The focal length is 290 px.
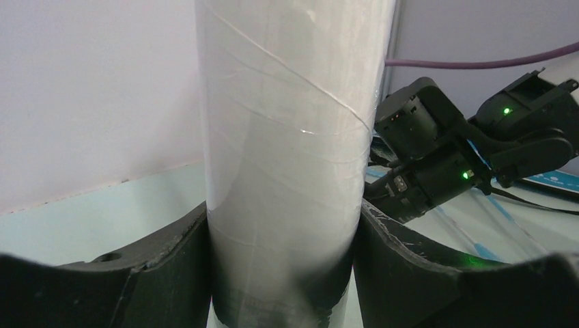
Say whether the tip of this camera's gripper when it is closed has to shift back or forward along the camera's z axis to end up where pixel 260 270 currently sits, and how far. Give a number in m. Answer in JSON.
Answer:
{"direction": "back", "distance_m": 0.057}

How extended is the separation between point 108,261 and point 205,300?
4.9 centimetres

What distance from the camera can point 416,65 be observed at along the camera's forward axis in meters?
0.858

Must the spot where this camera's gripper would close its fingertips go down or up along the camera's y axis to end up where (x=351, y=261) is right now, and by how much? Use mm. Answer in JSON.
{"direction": "down", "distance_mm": 19}

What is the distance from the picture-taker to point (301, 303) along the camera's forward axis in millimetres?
97

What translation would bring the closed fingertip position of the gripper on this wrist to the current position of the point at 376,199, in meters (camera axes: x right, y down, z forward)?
(0.092, 0.019, 0.162)

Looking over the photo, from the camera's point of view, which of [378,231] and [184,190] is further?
[184,190]

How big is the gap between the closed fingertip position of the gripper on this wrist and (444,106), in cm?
18.5

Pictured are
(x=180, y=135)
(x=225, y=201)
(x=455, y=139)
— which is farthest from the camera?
(x=180, y=135)

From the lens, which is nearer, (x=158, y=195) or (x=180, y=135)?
(x=158, y=195)

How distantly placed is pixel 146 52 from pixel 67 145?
0.233 m

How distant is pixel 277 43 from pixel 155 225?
501 mm

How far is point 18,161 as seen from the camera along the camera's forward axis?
52.0 cm

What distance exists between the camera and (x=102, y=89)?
54.8cm

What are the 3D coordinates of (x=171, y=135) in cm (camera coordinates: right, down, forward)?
(-27.1, -6.6, 65.7)

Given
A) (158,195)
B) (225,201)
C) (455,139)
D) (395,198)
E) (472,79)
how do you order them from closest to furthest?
(225,201) < (455,139) < (395,198) < (158,195) < (472,79)

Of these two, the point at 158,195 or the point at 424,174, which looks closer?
the point at 424,174

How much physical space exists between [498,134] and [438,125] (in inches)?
2.00

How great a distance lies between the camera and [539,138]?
237 millimetres

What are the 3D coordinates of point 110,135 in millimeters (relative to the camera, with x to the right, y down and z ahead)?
(-365, -59, 586)

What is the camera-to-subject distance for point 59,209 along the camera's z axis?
534 mm

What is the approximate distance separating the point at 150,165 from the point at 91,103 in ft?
0.557

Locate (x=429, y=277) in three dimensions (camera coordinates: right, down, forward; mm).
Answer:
(28, 23, 60)

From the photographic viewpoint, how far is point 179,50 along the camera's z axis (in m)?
0.597

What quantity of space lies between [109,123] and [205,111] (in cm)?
59.6

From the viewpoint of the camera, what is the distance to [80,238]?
467 millimetres

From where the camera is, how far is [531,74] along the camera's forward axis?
0.266 m
